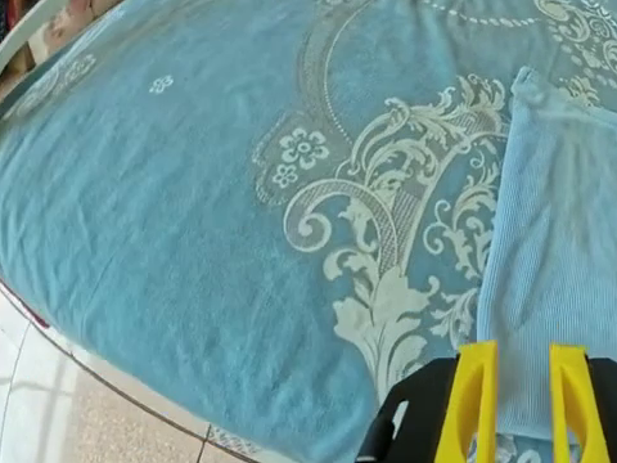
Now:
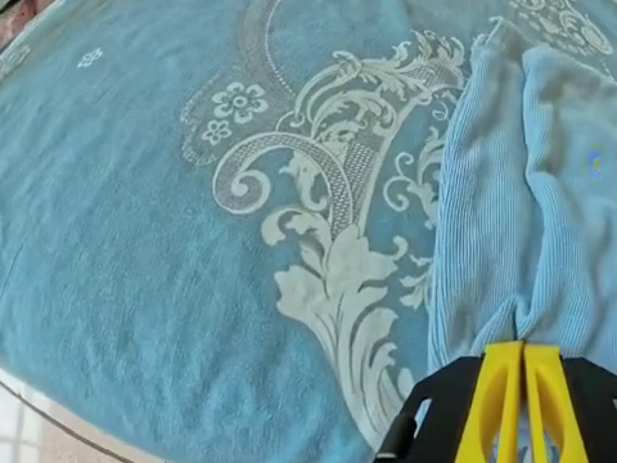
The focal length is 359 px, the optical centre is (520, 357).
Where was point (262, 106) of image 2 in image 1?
[324, 152]
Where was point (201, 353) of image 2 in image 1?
[274, 360]
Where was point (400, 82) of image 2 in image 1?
[443, 130]
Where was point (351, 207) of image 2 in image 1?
[396, 250]
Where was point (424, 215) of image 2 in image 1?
[456, 258]
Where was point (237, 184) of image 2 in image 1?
[303, 225]
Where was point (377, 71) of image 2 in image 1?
[423, 118]
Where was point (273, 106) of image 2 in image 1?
[333, 153]
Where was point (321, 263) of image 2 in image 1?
[370, 296]
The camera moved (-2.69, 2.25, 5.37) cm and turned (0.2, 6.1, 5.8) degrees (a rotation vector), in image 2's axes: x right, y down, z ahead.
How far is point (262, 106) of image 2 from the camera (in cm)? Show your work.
Same point in image 1: (324, 152)
Lens distortion: too large to triangulate
Estimated depth ~ 17.3 cm
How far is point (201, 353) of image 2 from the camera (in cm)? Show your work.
Same point in image 1: (274, 360)
Lens distortion: too large to triangulate
Estimated depth ~ 13.7 cm
